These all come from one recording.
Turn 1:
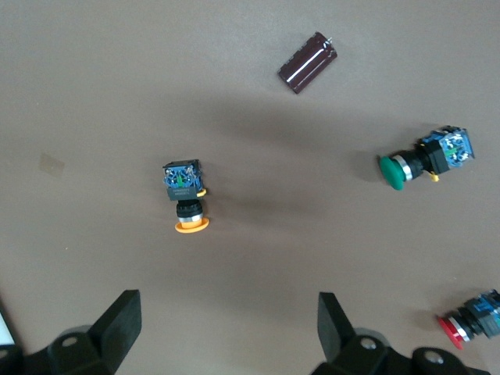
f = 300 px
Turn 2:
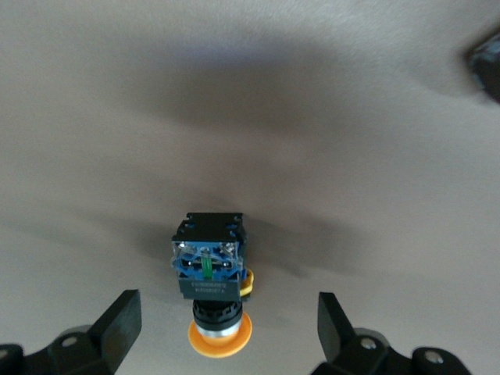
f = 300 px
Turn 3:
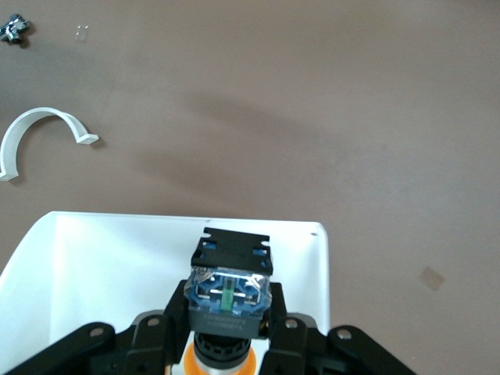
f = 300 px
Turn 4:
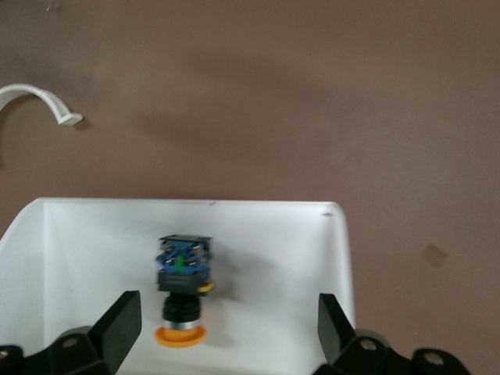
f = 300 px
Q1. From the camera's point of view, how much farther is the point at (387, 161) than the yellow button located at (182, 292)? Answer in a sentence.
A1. Relative to the camera, the point at (387, 161) is deeper than the yellow button located at (182, 292) by 7.7in.

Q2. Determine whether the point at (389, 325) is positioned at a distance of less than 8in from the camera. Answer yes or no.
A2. No

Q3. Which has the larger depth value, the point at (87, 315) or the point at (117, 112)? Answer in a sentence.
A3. Checking the point at (87, 315) against the point at (117, 112), the farther from the camera turns out to be the point at (117, 112).

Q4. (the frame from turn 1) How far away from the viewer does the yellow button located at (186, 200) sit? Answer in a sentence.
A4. The picture puts the yellow button located at (186, 200) at a depth of 13.1in.

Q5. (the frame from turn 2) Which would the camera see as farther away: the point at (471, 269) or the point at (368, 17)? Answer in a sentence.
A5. Of the pair the point at (471, 269) and the point at (368, 17), the one farther out is the point at (471, 269).

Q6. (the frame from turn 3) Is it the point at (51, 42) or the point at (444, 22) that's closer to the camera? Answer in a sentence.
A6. When the point at (51, 42) and the point at (444, 22) are compared by distance to the camera, the closer is the point at (444, 22).

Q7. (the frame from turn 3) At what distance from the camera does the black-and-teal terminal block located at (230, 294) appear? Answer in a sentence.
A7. Judging by eye, the black-and-teal terminal block located at (230, 294) is 5.2in from the camera.

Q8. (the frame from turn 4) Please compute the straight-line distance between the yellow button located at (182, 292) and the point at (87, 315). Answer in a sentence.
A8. In the real scene, the yellow button located at (182, 292) and the point at (87, 315) are separated by 4.4in, point to point.

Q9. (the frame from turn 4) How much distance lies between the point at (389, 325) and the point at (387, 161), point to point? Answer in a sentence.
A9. The direct distance between the point at (389, 325) and the point at (387, 161) works out to 9.4in.

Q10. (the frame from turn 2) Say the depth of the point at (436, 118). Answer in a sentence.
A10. The depth of the point at (436, 118) is 5.5in.

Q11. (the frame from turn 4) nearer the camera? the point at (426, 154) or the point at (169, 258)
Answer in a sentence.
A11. Comparing the point at (426, 154) and the point at (169, 258), the smaller distance from the camera belongs to the point at (169, 258).

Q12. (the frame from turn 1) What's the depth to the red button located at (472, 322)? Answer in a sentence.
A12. Measured from the camera, the red button located at (472, 322) is 14.2in away.

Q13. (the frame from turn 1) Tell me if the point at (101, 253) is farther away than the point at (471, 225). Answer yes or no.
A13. Yes

